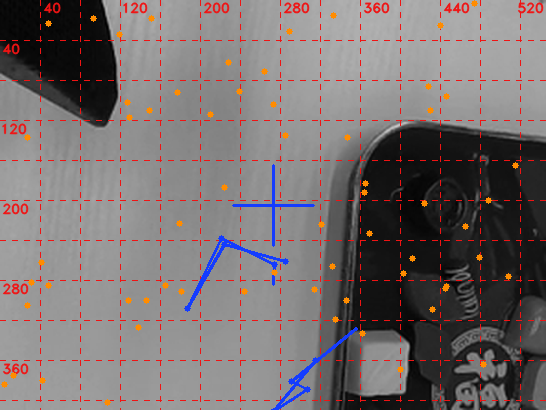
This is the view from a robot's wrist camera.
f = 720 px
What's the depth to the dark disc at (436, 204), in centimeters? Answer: Close to 31.9 cm.
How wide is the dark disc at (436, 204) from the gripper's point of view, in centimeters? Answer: Roughly 2.9 cm.
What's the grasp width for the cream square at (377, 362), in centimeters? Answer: 2.8 cm or so.
